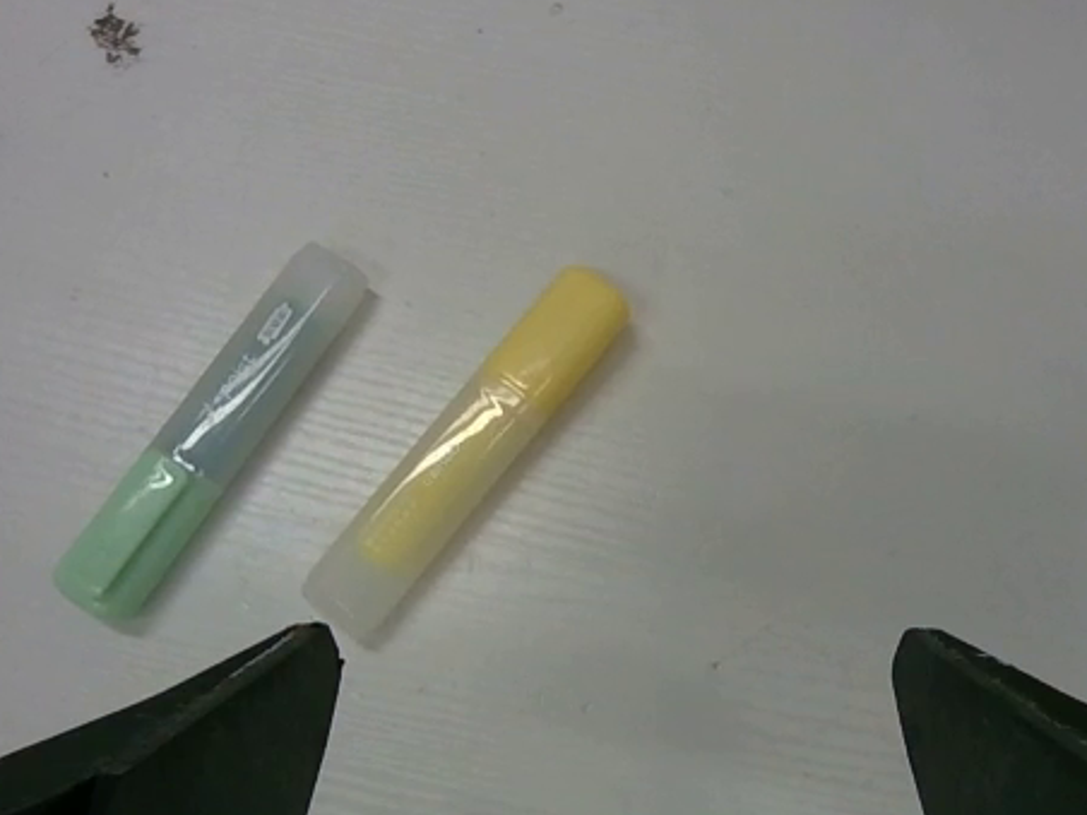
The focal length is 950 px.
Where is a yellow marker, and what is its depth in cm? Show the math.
Position in the image: (578, 316)
Edge pixels: (435, 423), (498, 474)
Apparent span = √((498 - 435)² + (474 - 423)²) = 81 px
Physical span ≈ 2.2 cm
Depth = focal length · physical span / apparent span = 950 · 2.2 / 81 = 25.8 cm
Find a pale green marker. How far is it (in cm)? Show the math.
Position in the image: (176, 482)
Edge pixels: (84, 606), (340, 257)
Apparent span = √((340 - 84)² + (606 - 257)²) = 433 px
Physical span ≈ 11.5 cm
Depth = focal length · physical span / apparent span = 950 · 11.5 / 433 = 25.2 cm
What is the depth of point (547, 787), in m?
0.245
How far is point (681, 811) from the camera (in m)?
0.243
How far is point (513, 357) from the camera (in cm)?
25.5
